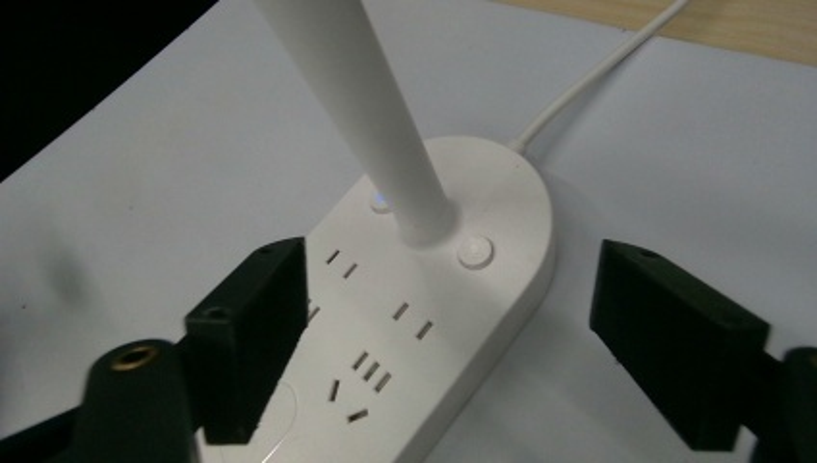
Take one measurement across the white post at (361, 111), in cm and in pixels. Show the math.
Actual size: about 1.9 cm
Endpoints: (338, 126), (397, 90)
Size in pixels = sqrt((397 - 338)^2 + (126 - 90)^2) = 69 px
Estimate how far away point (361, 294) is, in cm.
17.4
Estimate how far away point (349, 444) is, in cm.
14.6
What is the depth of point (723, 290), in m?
0.159
